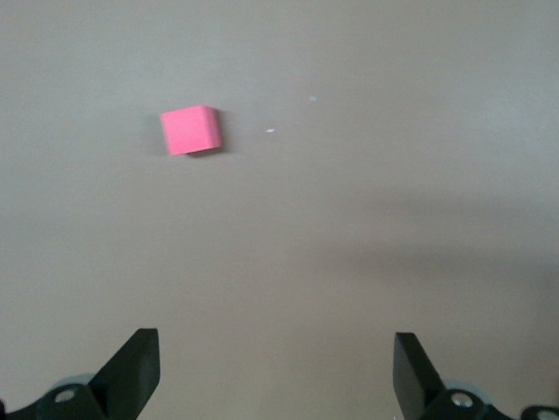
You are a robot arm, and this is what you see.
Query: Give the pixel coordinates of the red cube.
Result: [191, 130]
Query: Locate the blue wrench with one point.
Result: I don't see a blue wrench.
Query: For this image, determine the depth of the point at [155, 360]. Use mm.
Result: Maybe 152mm.
